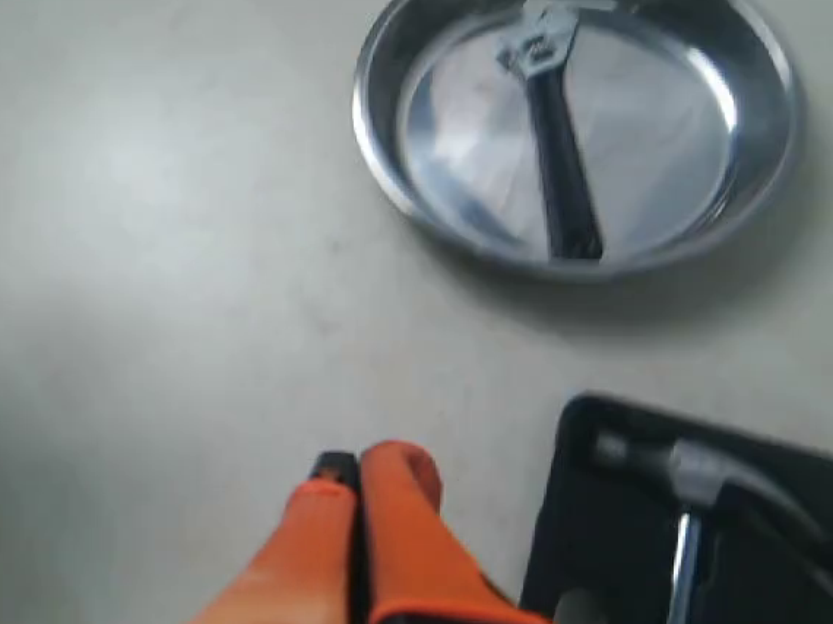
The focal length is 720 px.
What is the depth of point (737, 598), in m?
0.296
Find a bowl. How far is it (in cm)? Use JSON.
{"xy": [658, 122], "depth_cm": 40.4}
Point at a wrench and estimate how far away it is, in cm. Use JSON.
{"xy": [558, 129], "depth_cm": 40.4}
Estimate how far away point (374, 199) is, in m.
0.414
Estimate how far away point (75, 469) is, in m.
0.375
